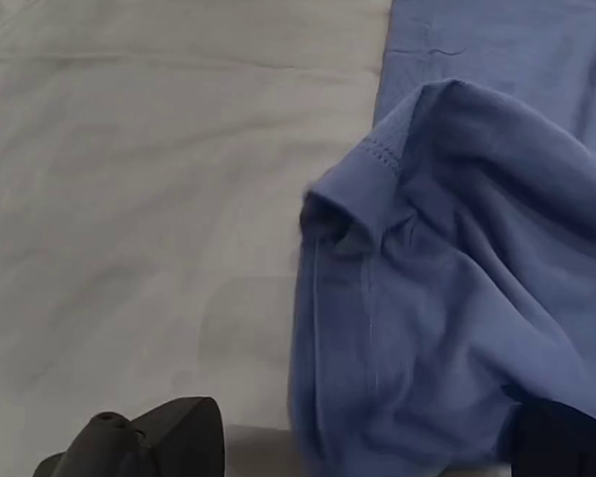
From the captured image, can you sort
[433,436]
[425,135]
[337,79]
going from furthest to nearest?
[337,79] > [425,135] > [433,436]

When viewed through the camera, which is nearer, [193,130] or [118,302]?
[118,302]

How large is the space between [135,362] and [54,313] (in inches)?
1.54

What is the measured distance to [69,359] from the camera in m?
0.13

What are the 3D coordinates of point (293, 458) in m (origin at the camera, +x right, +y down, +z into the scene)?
(-0.003, 0.065, 0.110)

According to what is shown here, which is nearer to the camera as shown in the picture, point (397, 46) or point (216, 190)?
point (216, 190)

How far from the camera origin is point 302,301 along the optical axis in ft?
0.42

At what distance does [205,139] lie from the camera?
0.540ft

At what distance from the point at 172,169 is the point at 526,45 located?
0.20 metres

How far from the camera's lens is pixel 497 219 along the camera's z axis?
142 millimetres

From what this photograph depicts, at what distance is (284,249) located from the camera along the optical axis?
0.459ft

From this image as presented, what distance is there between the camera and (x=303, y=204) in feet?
0.48

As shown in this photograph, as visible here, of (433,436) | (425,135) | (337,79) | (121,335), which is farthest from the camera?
(337,79)

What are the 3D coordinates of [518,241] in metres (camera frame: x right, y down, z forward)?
(0.087, 0.001, 0.144)

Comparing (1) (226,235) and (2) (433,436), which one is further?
(1) (226,235)

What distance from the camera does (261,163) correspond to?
0.515 ft

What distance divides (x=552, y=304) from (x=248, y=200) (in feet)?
0.41

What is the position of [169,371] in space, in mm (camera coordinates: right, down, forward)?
(-42, 42, 123)

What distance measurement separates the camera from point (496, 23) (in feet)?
0.66

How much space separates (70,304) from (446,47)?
0.21 meters

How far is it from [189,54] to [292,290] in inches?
5.40

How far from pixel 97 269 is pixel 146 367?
0.04 metres

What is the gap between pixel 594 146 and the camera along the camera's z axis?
0.17 metres
